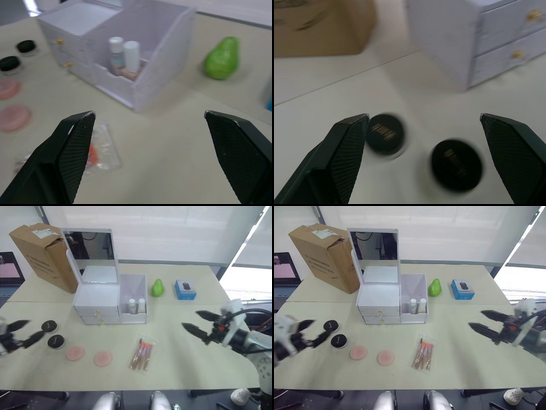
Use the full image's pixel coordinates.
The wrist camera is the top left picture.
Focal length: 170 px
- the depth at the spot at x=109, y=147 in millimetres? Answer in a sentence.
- The estimated depth of the spot at x=109, y=147 from the camera is 277 mm.
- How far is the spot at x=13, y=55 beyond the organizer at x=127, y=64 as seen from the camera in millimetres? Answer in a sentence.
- With the organizer at x=127, y=64 set to zero depth, the spot at x=13, y=55 sits at 209 mm.
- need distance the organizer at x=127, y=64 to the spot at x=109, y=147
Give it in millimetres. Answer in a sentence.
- The estimated distance from the spot at x=109, y=147 to the organizer at x=127, y=64 is 142 mm.
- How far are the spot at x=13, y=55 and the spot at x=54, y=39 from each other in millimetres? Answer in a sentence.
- In the real scene, the spot at x=13, y=55 and the spot at x=54, y=39 are separated by 223 mm, point to point.
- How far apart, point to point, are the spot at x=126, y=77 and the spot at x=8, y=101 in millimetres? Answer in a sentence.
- distance from the spot at x=126, y=77 to the spot at x=8, y=101 is roughly 274 mm
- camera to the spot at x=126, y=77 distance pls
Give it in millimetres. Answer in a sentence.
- The range from the camera to the spot at x=126, y=77 is 303 mm.
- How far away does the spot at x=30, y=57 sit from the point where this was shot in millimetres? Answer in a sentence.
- The spot at x=30, y=57 lies at roughly 482 mm from the camera.
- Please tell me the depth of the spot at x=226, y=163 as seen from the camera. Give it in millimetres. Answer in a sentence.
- The spot at x=226, y=163 lies at roughly 79 mm from the camera.
